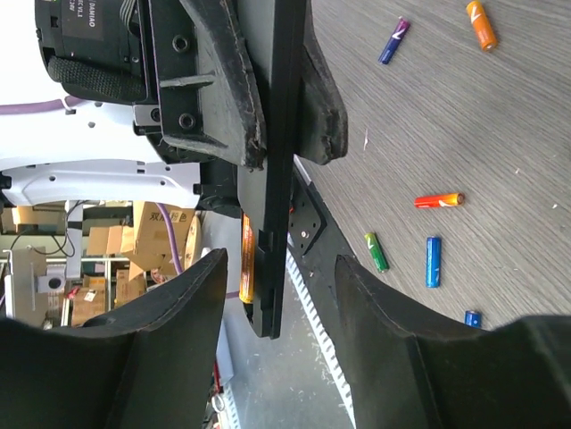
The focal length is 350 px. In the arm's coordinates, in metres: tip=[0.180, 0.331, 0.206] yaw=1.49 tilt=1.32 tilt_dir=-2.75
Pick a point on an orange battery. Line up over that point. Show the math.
Orange battery: pixel (447, 200)
Going straight down, the gripper lands at: (520, 262)
Error right in the image ≈ -0.046 m
Error up in the image ≈ 0.050 m
Image right, in the arm's axes = (cos(yaw), sin(yaw)) = (cos(1.49), sin(1.49)) = (0.081, 0.997)
Image up, in the arm's axes = (-sin(yaw), cos(yaw)) = (-0.997, 0.081)
Move = error right × image right + error up × image up = -0.046 × (0.081, 0.997) + 0.050 × (-0.997, 0.081) = (-0.054, -0.042) m
Target = tip + move = (0.180, 0.331) + (-0.054, -0.042) = (0.126, 0.289) m
Distance to move = √((-0.054)² + (-0.042)²) = 0.068 m
Lined up before the move (within 0.02 m)? 0.068 ≥ 0.02, so no
